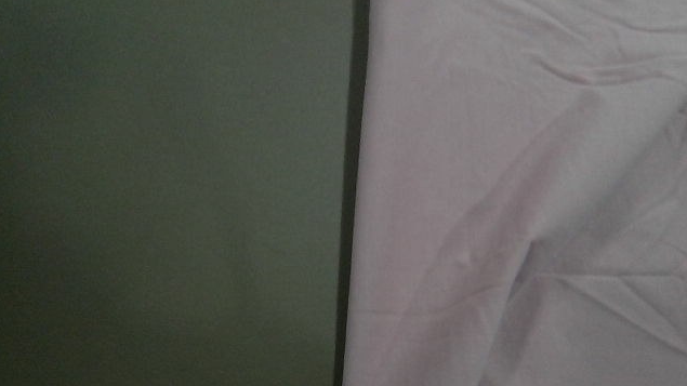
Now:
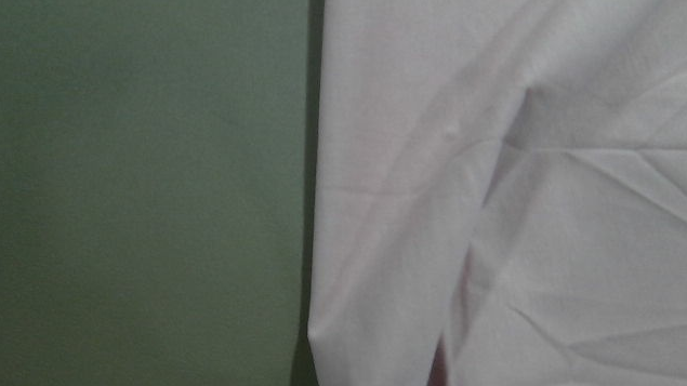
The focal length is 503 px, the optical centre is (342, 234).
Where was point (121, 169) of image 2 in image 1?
[187, 295]
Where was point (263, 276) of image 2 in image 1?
out of view
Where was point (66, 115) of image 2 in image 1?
[143, 248]
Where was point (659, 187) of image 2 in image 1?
[637, 309]
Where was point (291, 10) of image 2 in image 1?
[331, 156]
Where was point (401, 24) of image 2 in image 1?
[423, 168]
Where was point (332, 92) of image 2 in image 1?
[364, 228]
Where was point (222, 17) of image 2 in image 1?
[274, 164]
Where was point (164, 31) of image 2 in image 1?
[226, 176]
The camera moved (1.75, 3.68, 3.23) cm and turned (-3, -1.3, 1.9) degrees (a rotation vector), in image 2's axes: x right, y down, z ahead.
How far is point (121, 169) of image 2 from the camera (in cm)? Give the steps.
Match in image 1: (187, 295)
Lens distortion: small
Without the rotation = (187, 295) rotated by (3, 1.3, -1.9) degrees = (202, 273)
Parallax in y = 273 - 169 = 104 px
Pixels from centre = 273 - 234 = 39 px
Depth = (focal length * move down - pixels from centre * move ahead) / parallax = (503 * 3.68 - 39 * 3.23) / 104 = (1851.04 - 125.97) / 104 = 1725.07 / 104 = 16.6 cm
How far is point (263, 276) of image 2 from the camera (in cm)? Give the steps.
Match in image 1: out of view, so can't triangulate
Estimated depth ~ 16.9 cm
